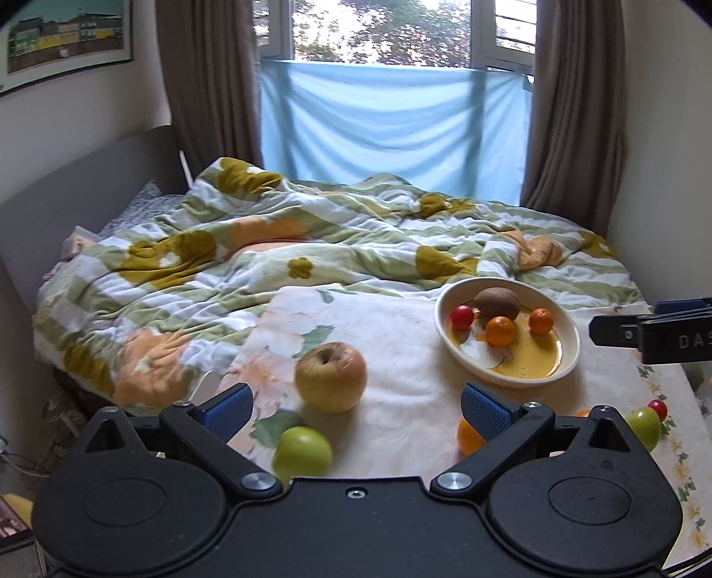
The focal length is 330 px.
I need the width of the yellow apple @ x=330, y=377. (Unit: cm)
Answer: My estimate is 6.7 cm.
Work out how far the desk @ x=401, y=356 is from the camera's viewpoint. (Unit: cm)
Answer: I'd estimate 37.7 cm.
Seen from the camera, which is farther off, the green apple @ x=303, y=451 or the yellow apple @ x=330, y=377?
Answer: It would be the yellow apple.
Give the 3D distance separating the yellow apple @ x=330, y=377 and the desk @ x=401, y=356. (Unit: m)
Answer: approx 0.118 m
